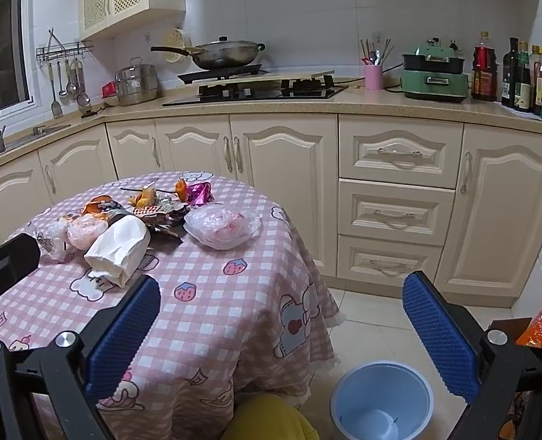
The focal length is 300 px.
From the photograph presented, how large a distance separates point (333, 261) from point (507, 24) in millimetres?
1368

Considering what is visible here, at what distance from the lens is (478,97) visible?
908 millimetres

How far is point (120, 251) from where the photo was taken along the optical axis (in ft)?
1.085

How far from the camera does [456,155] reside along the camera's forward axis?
78.0cm

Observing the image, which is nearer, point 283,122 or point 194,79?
point 283,122

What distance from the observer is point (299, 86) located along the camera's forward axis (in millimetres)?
1167

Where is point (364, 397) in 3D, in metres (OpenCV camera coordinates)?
(0.256, 0.510, 0.716)

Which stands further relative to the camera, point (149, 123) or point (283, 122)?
point (149, 123)

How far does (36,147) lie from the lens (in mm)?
1023

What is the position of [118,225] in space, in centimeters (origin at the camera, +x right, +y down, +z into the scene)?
(-20.3, 1.1, 36.4)

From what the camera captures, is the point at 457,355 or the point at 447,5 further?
the point at 447,5

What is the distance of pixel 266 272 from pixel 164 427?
0.219 m

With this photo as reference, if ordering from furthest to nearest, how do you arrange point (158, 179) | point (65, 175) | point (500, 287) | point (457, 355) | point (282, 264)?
point (65, 175) > point (500, 287) > point (158, 179) > point (282, 264) > point (457, 355)

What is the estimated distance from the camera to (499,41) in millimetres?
881

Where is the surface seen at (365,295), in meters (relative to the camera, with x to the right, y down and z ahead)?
(0.398, 0.327, 1.207)

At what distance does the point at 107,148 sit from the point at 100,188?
96.6cm

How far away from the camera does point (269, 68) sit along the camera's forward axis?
56.42 inches

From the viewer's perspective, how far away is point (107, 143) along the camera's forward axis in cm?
140.9

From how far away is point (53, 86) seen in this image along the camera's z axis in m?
1.436

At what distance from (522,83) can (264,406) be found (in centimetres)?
116.4

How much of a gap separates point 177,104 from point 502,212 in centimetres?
135.2

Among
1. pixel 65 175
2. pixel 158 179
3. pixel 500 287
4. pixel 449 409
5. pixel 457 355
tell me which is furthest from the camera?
pixel 65 175

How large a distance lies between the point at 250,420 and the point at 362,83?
1343 mm
